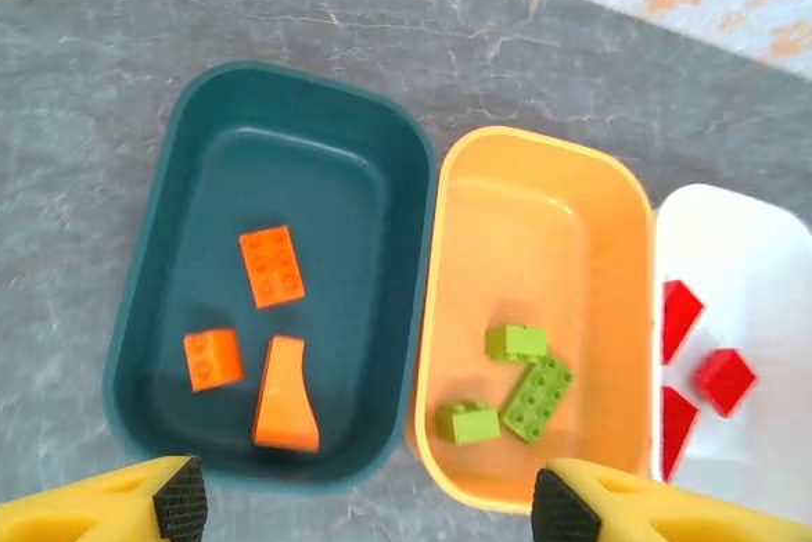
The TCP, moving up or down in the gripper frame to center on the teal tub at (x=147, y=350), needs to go 111 mm down.
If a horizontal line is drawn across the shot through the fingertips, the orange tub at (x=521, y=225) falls above it.
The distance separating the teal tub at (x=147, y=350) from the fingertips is 274 mm.
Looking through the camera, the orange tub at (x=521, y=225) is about 429 mm away.
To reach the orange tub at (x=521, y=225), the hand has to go right.
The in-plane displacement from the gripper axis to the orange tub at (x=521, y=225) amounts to 119 mm to the right and 75 mm down.
